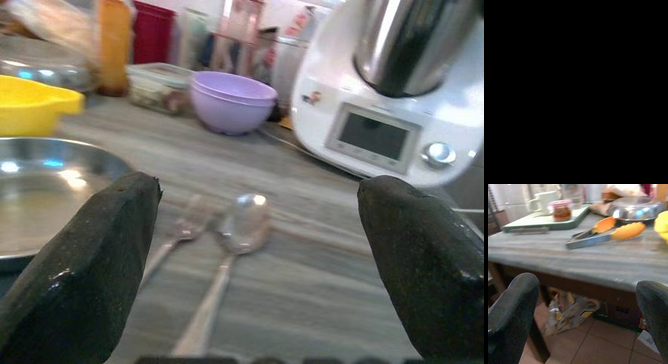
### Report the depth value at the purple bowl at 230,103. No need to be exact.
about 18 inches

### What's the depth to the shiny metal bowl at 44,193? No need to be exact.
about 9 inches

### The spot at 22,254 vs the fork at 175,235, which is nearer the lens?
the spot at 22,254

### Checking: how far is the grey table at 316,302 from my camera right now? No need to be exact.
about 8 inches

### In terms of distance from the camera, does the big white machine at 386,92 exceed the spot at 170,157? Yes or no?
yes

### Compute the depth of the spoon at 226,261 in camera coordinates. No need to be exact.
about 9 inches

